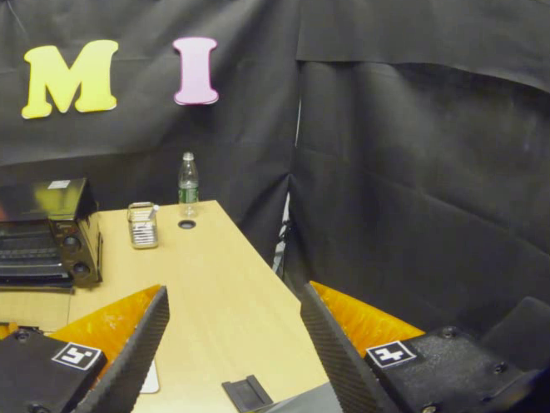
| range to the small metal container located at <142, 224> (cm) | 64 |
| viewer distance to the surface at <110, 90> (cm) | 70 |
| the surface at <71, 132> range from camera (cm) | 68 |
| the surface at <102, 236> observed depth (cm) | 63 |
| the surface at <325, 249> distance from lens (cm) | 111 |
